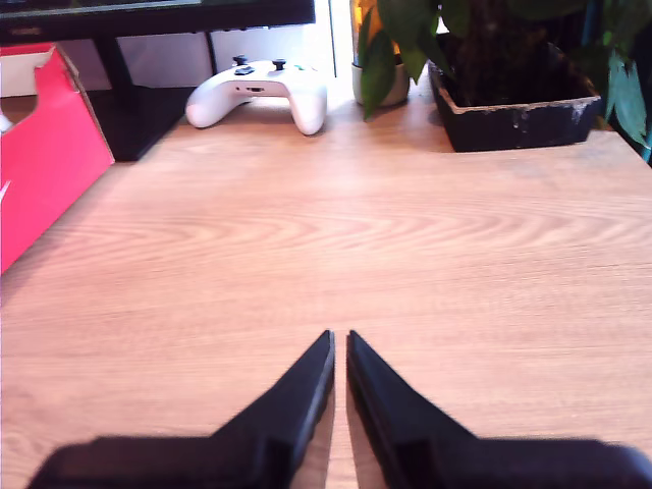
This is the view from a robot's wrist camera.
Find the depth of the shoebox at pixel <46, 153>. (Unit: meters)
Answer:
0.365 metres
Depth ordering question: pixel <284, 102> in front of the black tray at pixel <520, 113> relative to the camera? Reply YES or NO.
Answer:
NO
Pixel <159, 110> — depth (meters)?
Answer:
0.546 metres
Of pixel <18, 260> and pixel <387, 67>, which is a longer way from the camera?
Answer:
pixel <387, 67>
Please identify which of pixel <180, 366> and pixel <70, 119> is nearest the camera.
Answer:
pixel <180, 366>
